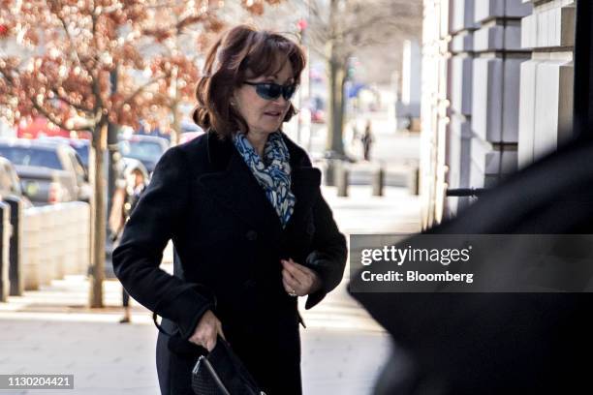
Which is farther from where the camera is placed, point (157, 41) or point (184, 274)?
point (157, 41)

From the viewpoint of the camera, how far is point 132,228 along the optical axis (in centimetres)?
338

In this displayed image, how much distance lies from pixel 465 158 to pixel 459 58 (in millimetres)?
911

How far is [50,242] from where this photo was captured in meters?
15.2

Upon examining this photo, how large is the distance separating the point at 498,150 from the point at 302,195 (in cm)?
592

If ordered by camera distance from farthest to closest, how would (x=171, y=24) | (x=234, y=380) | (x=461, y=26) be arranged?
(x=171, y=24) > (x=461, y=26) > (x=234, y=380)

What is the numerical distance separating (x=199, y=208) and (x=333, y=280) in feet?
1.40

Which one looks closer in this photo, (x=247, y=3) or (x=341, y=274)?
(x=341, y=274)

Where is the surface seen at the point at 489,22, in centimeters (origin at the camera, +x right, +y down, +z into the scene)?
(133, -120, 952)

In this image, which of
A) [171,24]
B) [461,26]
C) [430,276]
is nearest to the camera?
[430,276]

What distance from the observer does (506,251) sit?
2.60 m

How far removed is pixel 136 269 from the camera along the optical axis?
132 inches

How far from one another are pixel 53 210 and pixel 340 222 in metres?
5.60

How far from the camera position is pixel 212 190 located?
3453 mm

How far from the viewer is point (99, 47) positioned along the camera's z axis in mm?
12547

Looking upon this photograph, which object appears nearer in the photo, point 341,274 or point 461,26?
point 341,274

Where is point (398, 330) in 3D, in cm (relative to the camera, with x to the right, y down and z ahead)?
(19, 25, 255)

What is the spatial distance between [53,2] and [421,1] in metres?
24.3

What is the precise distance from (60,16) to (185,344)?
9302 millimetres

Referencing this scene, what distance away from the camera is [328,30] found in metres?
38.5

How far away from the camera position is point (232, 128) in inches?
141

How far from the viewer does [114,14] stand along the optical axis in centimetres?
1241

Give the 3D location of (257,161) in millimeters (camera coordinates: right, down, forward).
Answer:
(-101, -94, 3574)
